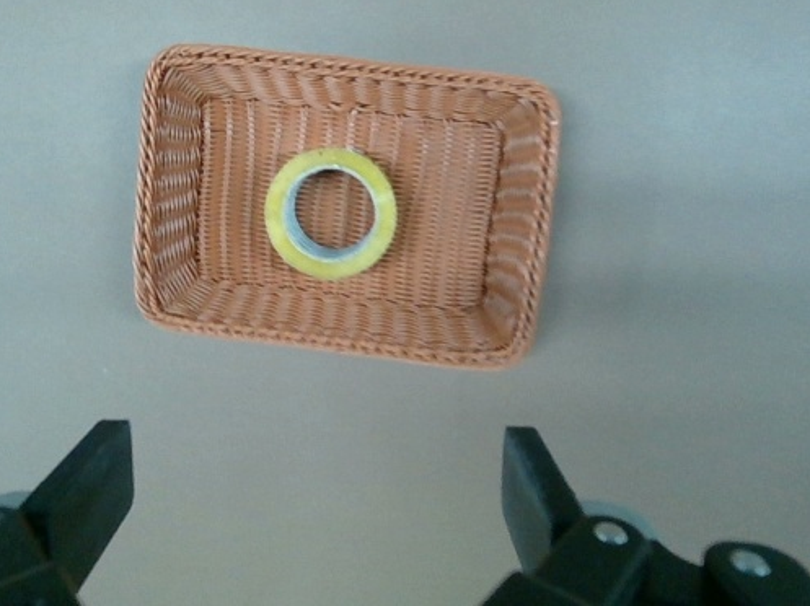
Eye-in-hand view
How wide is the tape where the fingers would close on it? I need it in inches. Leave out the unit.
4.5

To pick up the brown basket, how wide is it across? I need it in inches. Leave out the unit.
9.6

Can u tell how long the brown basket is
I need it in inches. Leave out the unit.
13.6

